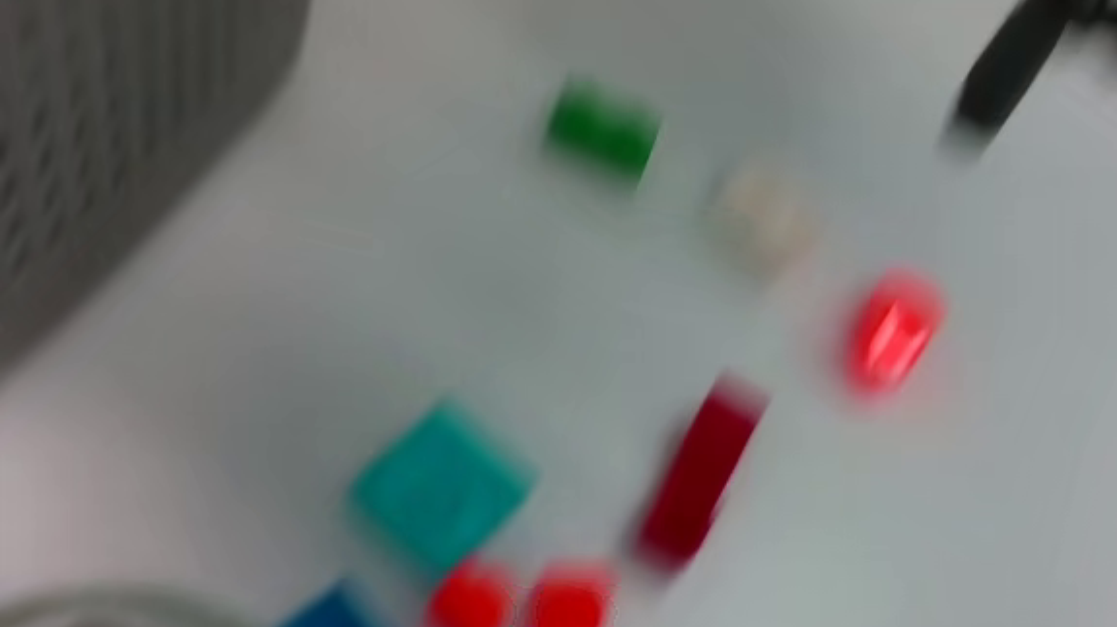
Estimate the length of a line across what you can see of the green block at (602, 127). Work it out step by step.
Physical span ≈ 3.2 cm
Edge pixels: (554, 107), (652, 149)
Span in the image = sqrt((652 - 554)^2 + (149 - 107)^2) = 107 px
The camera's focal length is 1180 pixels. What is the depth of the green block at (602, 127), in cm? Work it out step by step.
Distance = focal length * physical span / span in the image = 1180 * 3.2 / 107 = 35.3 cm
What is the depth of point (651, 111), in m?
0.379
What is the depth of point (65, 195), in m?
0.246
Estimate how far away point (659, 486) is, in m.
0.311
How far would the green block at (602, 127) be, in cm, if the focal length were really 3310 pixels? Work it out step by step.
Distance = focal length * physical span / span in the image = 3310 * 3.2 / 107 = 99.0 cm
